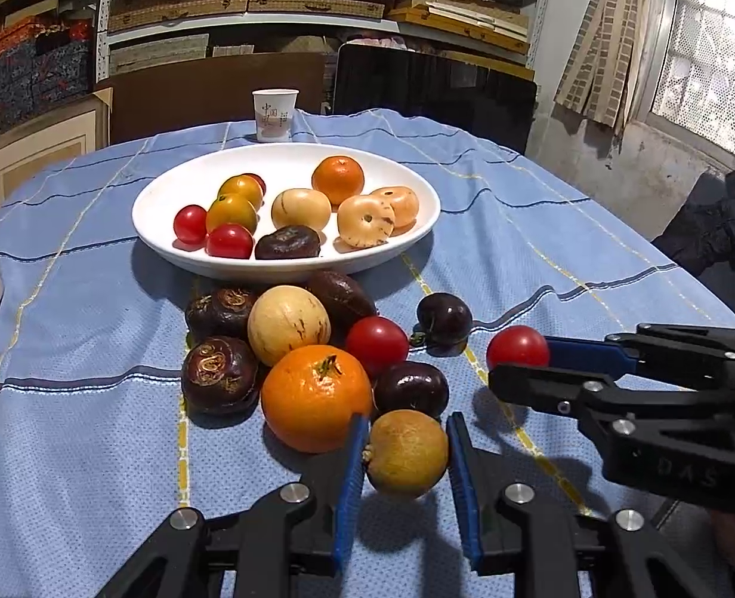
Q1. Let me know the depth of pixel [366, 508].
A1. 0.127 m.

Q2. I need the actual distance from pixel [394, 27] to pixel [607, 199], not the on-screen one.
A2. 1.184 m.

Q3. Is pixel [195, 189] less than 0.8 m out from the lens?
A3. Yes.

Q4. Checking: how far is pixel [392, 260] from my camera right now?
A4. 0.277 m.

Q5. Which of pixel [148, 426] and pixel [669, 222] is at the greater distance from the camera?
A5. Pixel [669, 222].

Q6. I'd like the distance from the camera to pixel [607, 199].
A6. 1.343 m.

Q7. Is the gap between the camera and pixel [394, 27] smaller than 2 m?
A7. Yes.

